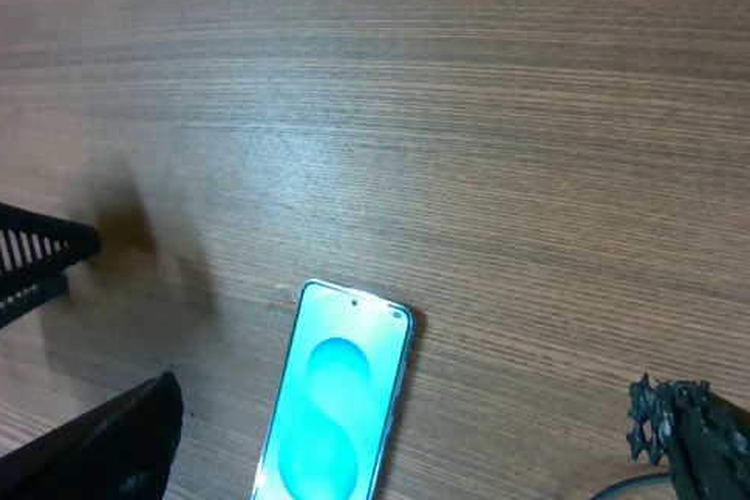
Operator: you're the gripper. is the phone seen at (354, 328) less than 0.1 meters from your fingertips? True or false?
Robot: false
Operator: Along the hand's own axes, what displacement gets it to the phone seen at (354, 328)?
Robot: left: 0.038 meters, then down: 0.096 meters, then forward: 0.151 meters
